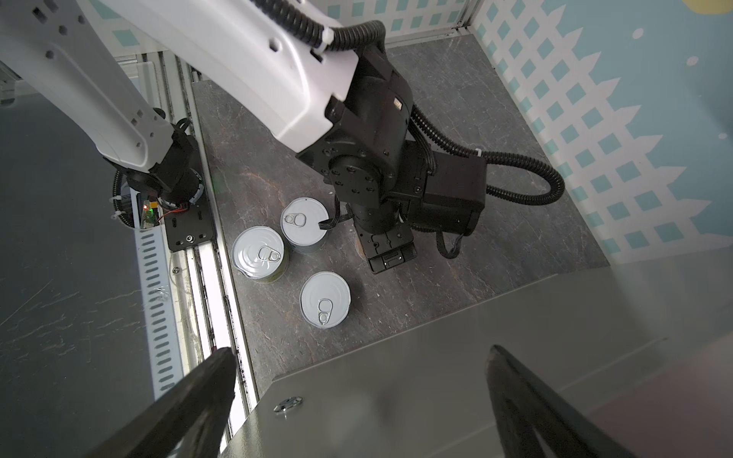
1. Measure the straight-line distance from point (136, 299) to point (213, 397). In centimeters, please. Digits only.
43.4
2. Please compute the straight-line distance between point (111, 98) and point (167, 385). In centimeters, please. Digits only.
35.3
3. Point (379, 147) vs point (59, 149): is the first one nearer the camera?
yes
